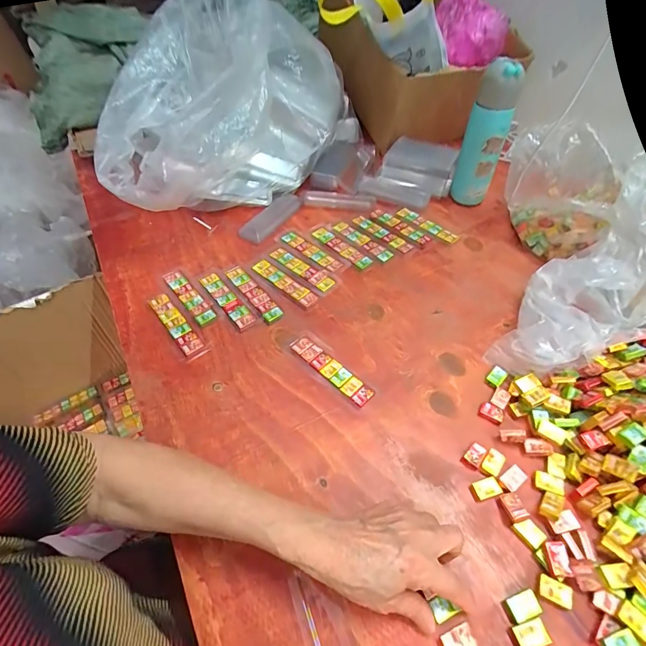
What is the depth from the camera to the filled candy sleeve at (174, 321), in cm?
50.1
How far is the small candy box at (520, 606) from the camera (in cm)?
31.3
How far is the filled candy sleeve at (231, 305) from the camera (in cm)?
53.2
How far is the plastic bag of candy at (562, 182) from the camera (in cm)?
56.3
